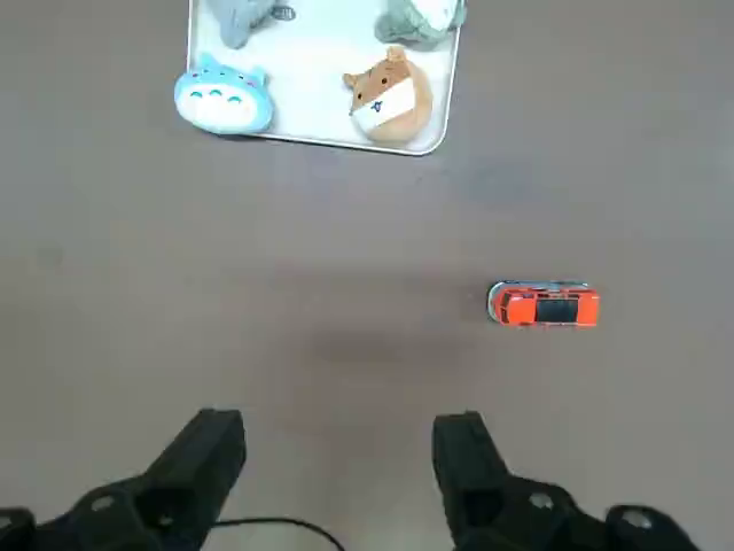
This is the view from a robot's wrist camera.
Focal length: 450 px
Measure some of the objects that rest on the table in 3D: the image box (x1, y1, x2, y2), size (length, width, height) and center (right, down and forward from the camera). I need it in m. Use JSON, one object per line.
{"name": "orange toy car", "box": [487, 280, 599, 327], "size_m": [0.121, 0.048, 0.052], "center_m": [0.210, 0.031, 0.539]}

